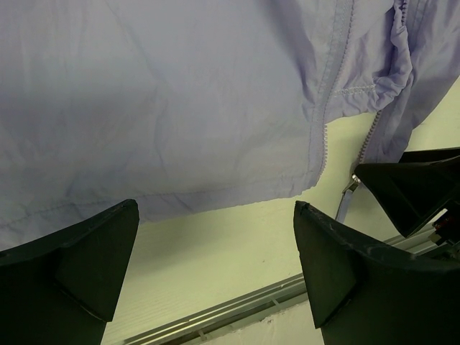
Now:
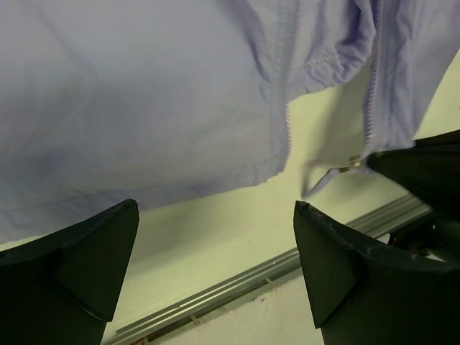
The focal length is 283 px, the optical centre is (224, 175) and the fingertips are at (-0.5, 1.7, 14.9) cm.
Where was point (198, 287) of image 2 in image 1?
[209, 303]
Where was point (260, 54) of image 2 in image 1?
[308, 79]
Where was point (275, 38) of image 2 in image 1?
[324, 65]
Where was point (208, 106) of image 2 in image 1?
[256, 122]
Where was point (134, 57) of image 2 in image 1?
[198, 75]
